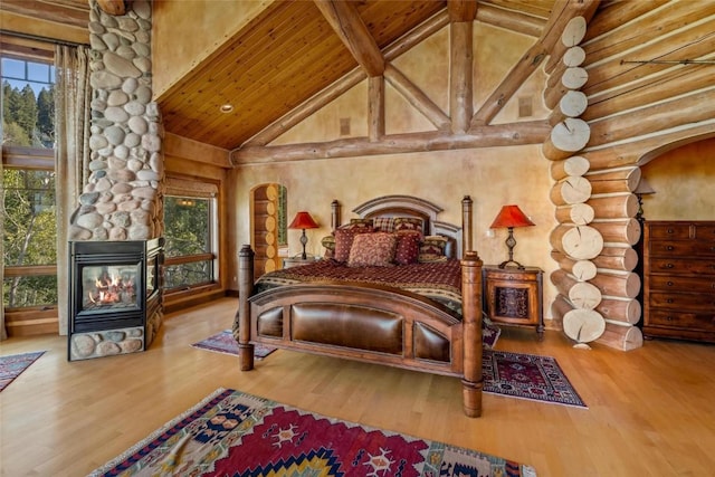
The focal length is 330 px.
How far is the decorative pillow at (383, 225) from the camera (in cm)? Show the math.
Opposite edges: (372, 224), (394, 224)
Actual size ≈ 30.6 cm
Apparent size = 394 − 372 = 22 px
Depth = focal length × actual size ÷ apparent size = 330 × 30.6 ÷ 22 = 459.0 cm
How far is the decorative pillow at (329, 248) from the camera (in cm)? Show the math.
Opposite edges: (327, 235), (330, 258)
Actual size ≈ 34.2 cm
Apparent size = √((330 − 327)² + (258 − 235)²) = 23 px
Depth = focal length × actual size ÷ apparent size = 330 × 34.2 ÷ 23 = 490.7 cm
